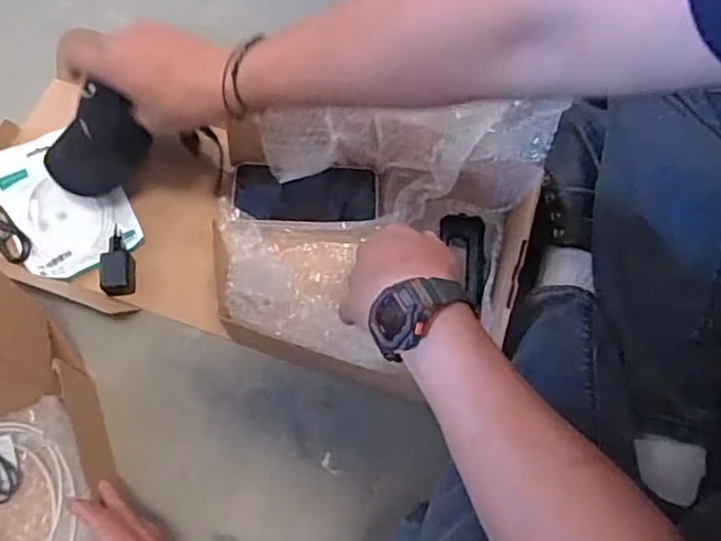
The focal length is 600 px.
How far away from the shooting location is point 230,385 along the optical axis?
2.033ft

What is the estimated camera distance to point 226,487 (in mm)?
579

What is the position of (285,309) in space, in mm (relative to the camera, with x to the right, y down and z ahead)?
(-79, 41, 622)

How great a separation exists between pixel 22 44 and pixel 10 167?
217mm

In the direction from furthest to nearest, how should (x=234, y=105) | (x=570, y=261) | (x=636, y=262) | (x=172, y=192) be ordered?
(x=172, y=192) → (x=570, y=261) → (x=636, y=262) → (x=234, y=105)

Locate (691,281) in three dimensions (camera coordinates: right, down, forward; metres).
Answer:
(0.285, 0.010, 0.540)

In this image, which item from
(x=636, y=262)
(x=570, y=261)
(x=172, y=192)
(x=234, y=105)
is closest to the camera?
(x=234, y=105)

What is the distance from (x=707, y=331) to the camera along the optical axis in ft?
1.734

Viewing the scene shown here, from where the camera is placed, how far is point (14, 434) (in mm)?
568

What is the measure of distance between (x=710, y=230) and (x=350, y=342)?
0.335 metres

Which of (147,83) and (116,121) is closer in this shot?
(147,83)

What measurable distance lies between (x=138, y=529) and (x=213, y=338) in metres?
0.221

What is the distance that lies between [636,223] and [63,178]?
582 millimetres

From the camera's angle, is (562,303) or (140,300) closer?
(562,303)

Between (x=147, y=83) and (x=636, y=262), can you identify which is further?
(x=636, y=262)

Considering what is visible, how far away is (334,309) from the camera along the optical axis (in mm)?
637

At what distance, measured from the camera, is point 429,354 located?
1.328ft

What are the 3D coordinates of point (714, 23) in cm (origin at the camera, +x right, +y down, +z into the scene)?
(16.7, -11.7, 29.7)

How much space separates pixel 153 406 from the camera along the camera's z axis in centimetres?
59.5

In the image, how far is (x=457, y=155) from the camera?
64.5cm

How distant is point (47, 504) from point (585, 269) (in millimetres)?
570

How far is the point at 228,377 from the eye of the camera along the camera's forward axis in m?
0.623

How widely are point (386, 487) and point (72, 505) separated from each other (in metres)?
0.288
